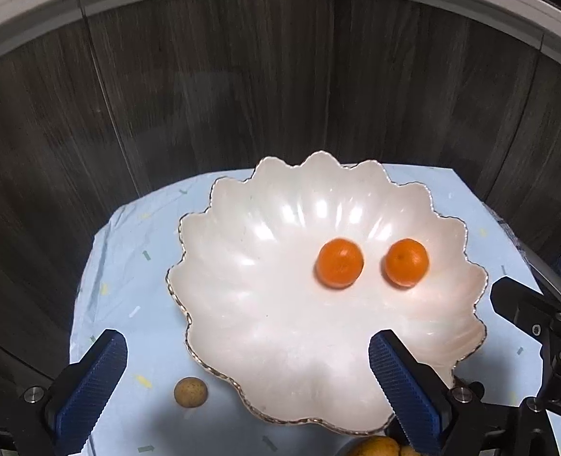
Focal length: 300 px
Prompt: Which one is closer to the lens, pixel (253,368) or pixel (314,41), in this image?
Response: Going with pixel (253,368).

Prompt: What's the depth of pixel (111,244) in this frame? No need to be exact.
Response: 0.32 m or so.

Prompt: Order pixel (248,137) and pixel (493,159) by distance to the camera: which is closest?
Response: Pixel (493,159), I think.

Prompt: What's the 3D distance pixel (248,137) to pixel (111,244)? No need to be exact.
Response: Approximately 0.31 m.

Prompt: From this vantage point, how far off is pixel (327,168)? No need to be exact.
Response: I'd say 0.34 m.

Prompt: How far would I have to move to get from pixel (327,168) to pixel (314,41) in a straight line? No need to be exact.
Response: Roughly 0.33 m in a straight line.

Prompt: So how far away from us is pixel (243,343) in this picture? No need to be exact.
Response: 0.24 m or so.

